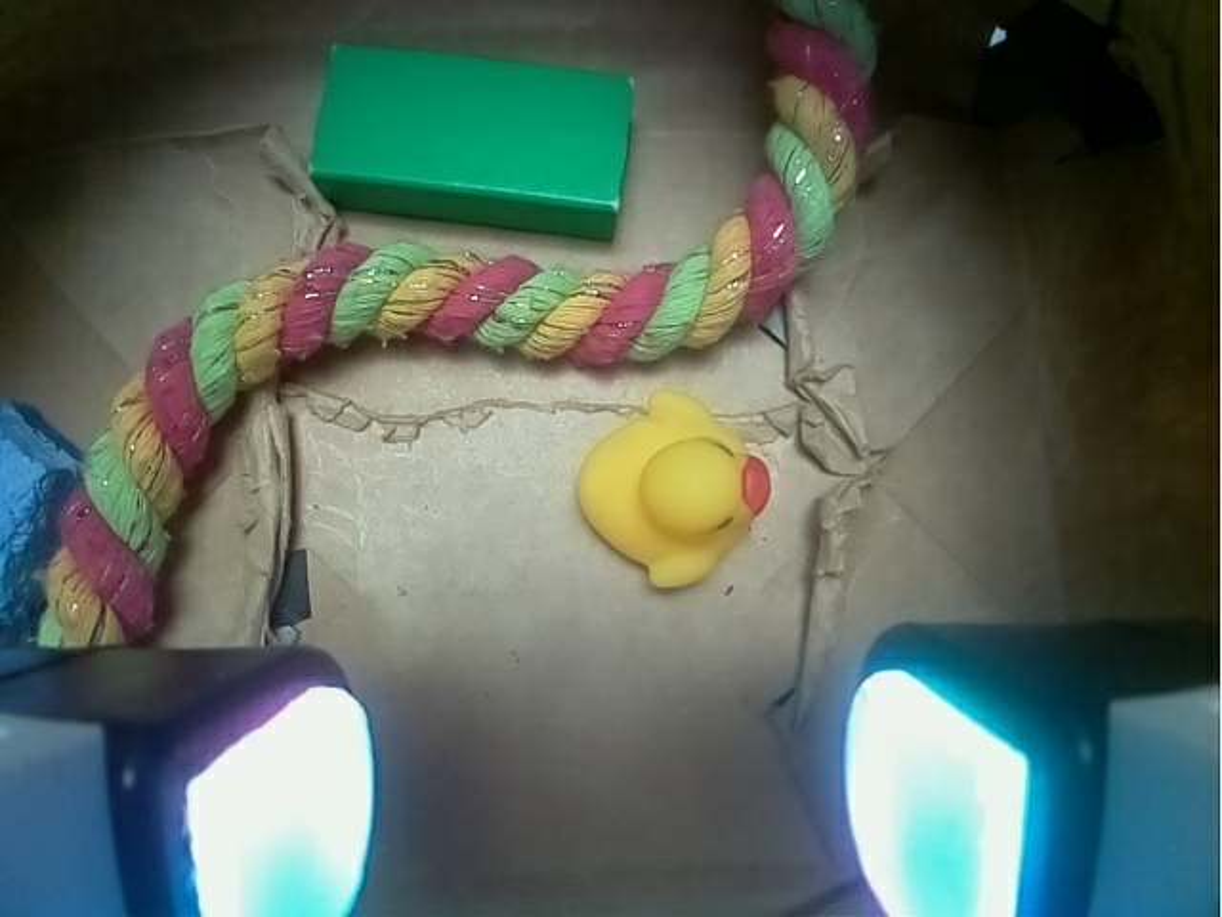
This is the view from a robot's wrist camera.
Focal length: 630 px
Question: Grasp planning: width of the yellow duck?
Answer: 3 cm.

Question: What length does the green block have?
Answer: 6 cm.

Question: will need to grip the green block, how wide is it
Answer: 3 cm.

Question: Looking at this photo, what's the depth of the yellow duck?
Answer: 11 cm.

